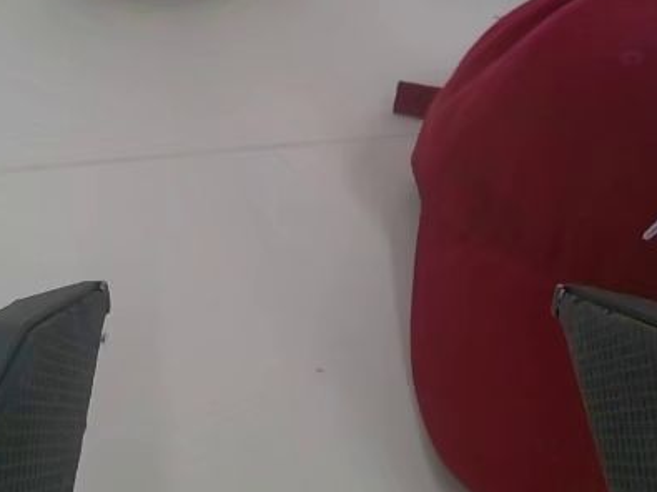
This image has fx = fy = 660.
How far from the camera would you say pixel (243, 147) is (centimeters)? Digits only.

32.6

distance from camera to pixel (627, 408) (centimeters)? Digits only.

8.6

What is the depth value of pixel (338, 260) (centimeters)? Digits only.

28.0

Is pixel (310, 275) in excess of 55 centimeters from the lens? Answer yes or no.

No

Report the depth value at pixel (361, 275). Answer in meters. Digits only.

0.276

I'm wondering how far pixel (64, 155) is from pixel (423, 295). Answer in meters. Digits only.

0.189

